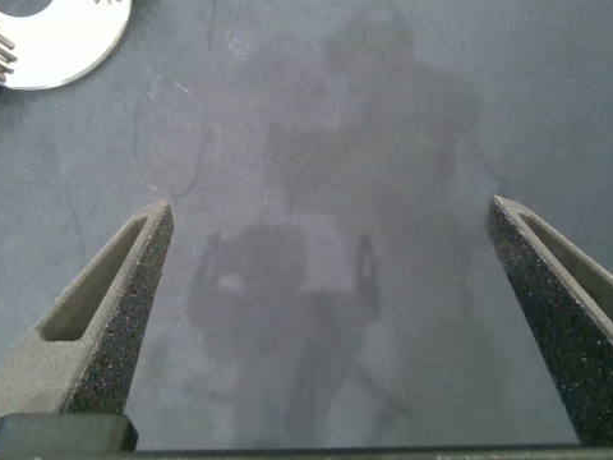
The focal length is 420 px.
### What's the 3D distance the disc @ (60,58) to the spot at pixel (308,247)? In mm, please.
204

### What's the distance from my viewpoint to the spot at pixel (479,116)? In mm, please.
299

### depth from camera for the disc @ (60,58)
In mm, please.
263

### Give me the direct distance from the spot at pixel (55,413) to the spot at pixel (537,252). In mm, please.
103

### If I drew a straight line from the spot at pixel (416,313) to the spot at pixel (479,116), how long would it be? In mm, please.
147

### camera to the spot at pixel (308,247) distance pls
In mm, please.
288

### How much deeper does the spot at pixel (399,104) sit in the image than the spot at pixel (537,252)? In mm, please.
193

